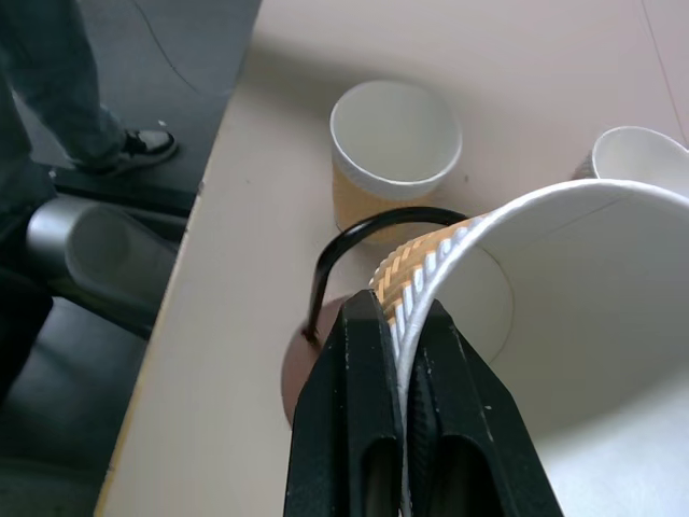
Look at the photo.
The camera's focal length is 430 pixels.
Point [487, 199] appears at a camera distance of 317 millimeters.
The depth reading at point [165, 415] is 234 millimeters.
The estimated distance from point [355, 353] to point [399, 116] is 216 millimeters.
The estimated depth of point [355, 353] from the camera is 65 millimeters.
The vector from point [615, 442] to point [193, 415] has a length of 200 millimeters.
